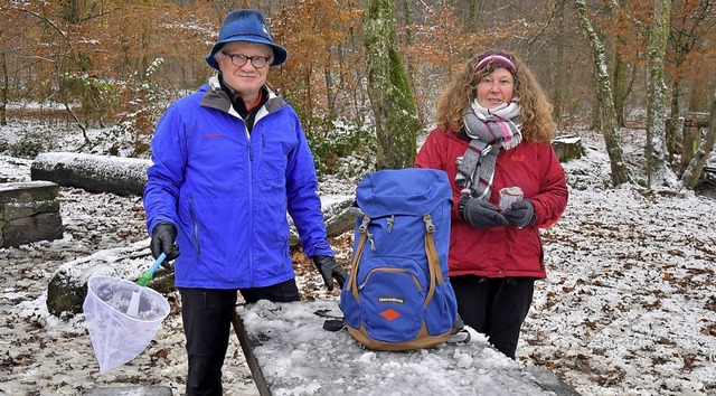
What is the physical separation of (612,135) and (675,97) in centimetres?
382

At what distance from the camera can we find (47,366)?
162 inches

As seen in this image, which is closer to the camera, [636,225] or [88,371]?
[88,371]

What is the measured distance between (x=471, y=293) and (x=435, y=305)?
71 cm

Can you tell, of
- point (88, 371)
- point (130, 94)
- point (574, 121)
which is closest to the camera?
point (88, 371)

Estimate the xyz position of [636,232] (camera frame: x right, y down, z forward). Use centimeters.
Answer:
(396, 49, 861)

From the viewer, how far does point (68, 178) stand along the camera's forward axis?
34.0ft

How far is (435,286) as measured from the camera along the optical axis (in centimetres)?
221

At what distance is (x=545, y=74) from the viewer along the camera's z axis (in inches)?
1115

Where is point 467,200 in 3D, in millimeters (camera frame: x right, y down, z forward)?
(486, 12, 2693)

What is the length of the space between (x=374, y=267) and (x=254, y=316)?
75 cm

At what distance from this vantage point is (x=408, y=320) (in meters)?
2.19

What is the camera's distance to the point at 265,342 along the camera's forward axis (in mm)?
2434

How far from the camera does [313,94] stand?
12562mm

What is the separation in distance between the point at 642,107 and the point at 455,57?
20.9m

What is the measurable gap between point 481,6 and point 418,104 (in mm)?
9091

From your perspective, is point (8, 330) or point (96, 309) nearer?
point (96, 309)

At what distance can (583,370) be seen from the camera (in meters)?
4.26

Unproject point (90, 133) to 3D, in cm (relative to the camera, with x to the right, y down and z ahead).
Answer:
(-751, -180, 1695)

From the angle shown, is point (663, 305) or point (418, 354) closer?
point (418, 354)

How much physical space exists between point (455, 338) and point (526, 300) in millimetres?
678

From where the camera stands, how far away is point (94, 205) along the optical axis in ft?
30.7

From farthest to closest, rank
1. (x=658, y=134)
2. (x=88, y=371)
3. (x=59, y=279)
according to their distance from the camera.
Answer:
(x=658, y=134) → (x=59, y=279) → (x=88, y=371)
